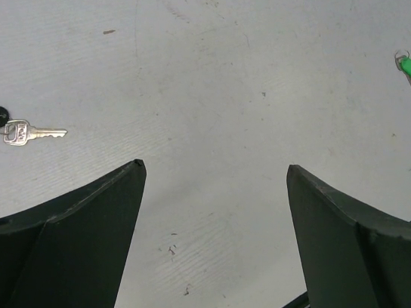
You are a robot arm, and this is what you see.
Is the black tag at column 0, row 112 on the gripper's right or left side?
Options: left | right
left
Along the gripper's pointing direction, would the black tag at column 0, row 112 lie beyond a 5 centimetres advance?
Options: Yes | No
Yes
